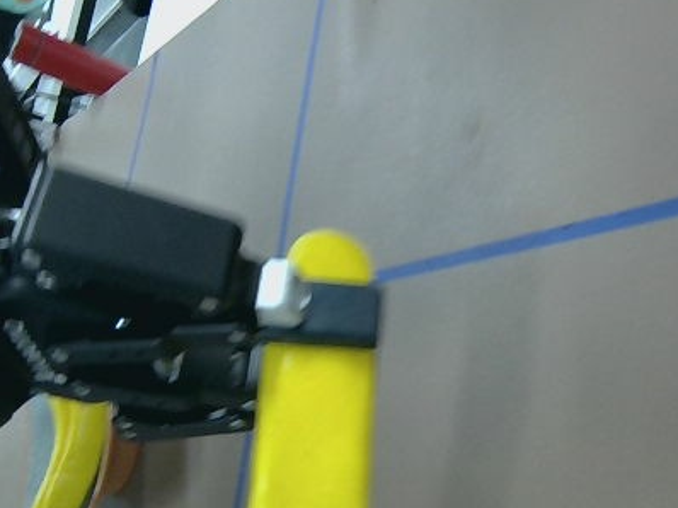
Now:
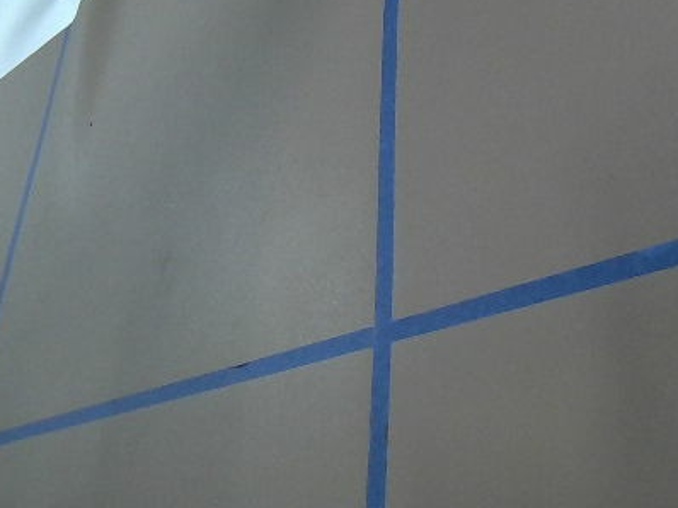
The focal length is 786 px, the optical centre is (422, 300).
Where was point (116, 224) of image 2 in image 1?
[413, 96]
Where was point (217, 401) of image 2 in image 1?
[540, 258]
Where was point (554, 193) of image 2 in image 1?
out of view
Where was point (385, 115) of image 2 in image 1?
out of view
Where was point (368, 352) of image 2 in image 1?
out of view
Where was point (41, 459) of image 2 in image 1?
hidden
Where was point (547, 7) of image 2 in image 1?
out of view
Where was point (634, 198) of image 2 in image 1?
out of view
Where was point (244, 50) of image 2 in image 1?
out of view
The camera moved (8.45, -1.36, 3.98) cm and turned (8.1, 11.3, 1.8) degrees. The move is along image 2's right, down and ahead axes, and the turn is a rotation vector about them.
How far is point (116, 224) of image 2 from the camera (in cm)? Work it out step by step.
In image 1: (413, 96)
Lens distortion: small
Without the rotation = (413, 96) rotated by (-8.1, -11.3, -1.8) degrees = (253, 211)
Parallax in x = 253 - 116 = 137 px
Pixels from centre = 253 - 422 = -169 px
Depth = (focal length · move right - pixels from centre · move ahead) / parallax = (786 · 8.45 - (-169) · 3.98) / 137 = (6641.7 - (-672.62)) / 137 = 7314.32 / 137 = 53.4 cm
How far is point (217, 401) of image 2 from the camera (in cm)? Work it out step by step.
In image 1: (540, 258)
Lens distortion: small
Without the rotation = (540, 258) rotated by (-8.1, -11.3, -1.8) degrees = (384, 368)
Parallax in x = 384 - 217 = 167 px
Pixels from centre = 384 - 422 = -38 px
Depth = (focal length · move right - pixels from centre · move ahead) / parallax = (786 · 8.45 - (-38) · 3.98) / 167 = (6641.7 - (-151.24)) / 167 = 6792.94 / 167 = 40.7 cm
